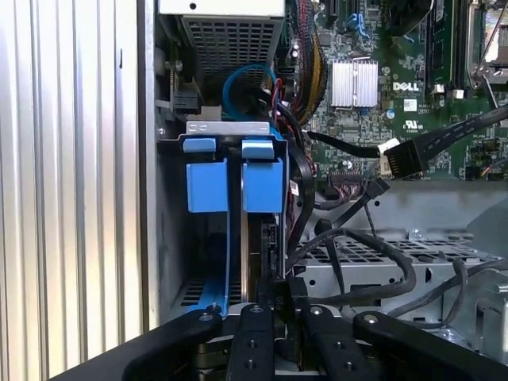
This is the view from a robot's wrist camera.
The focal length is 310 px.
farther item, the motherboard vs the black connector near <406, 160> = the motherboard
the black connector near <406, 160> grasp width = 1.5 cm
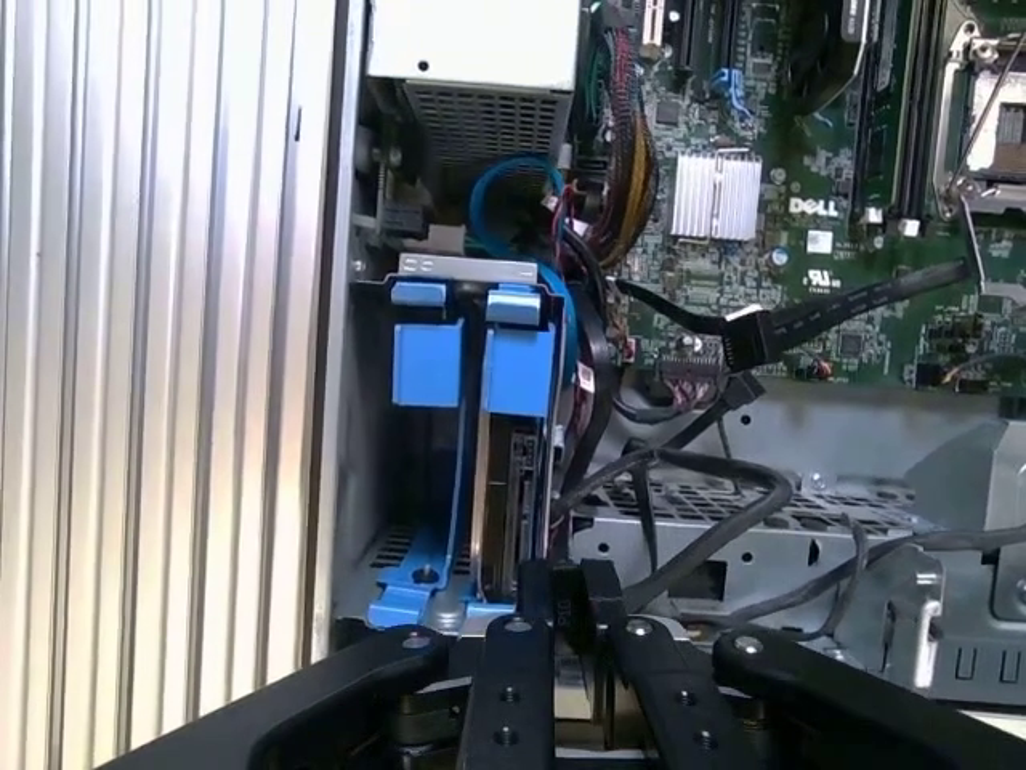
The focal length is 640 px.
farther item, the black connector near <749, 332> vs the motherboard = the motherboard
